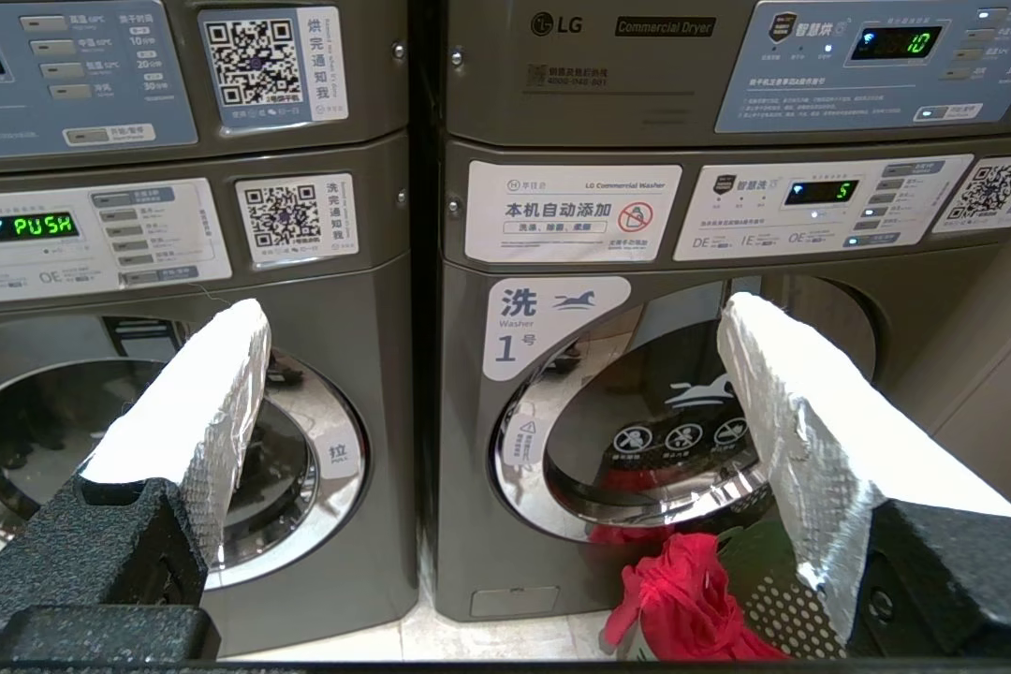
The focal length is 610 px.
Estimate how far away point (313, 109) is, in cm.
49.0
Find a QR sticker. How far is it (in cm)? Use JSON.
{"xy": [254, 48], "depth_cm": 45.0}
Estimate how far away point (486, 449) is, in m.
0.808
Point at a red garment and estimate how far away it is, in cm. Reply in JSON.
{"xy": [682, 607], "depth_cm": 93.8}
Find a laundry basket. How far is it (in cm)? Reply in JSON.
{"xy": [778, 602], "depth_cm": 110.8}
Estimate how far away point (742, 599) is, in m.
1.120
